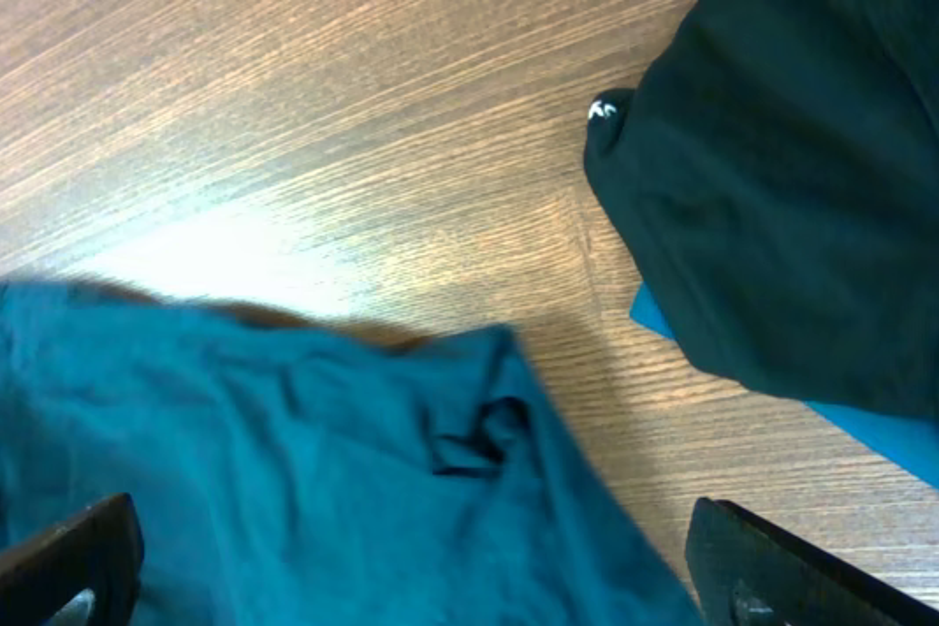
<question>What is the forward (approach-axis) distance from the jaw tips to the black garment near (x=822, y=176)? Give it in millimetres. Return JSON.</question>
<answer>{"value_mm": 124}</answer>
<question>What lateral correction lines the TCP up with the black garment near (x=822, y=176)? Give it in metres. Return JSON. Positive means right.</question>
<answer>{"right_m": 0.134}</answer>
